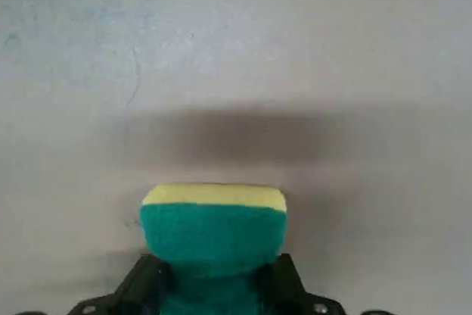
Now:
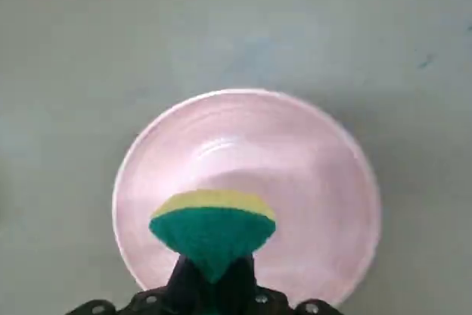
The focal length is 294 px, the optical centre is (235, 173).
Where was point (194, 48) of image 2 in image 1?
out of view
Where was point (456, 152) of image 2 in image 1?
out of view
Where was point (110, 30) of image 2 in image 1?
out of view
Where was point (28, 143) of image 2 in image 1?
out of view
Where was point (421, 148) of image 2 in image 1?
out of view
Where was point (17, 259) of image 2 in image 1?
out of view
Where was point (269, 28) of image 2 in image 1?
out of view
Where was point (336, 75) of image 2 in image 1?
out of view
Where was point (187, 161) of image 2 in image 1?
out of view
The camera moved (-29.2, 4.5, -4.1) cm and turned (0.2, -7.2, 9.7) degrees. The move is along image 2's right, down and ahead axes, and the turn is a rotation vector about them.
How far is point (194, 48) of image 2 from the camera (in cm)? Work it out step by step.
In image 1: out of view, so can't triangulate
Depth ≈ 21.1 cm
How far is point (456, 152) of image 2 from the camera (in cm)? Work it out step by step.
In image 1: out of view, so can't triangulate
Depth ≈ 21.3 cm
